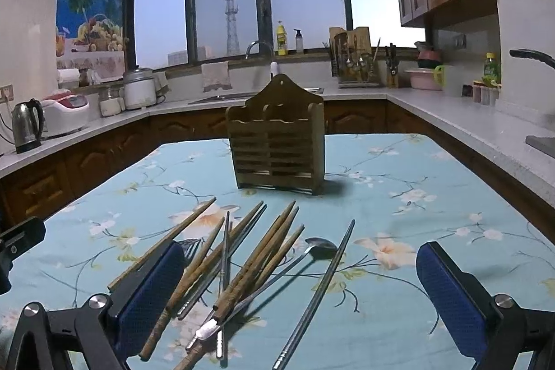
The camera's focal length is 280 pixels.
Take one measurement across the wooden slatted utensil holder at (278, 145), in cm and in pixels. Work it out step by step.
Actual size ~ 17.9 cm
Opposite edges: (274, 76), (276, 189)
Size in pixels = sqrt((276 - 274)**2 + (189 - 76)**2) = 113 px
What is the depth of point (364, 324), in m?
0.180
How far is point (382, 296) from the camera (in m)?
0.204
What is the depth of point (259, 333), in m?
0.178
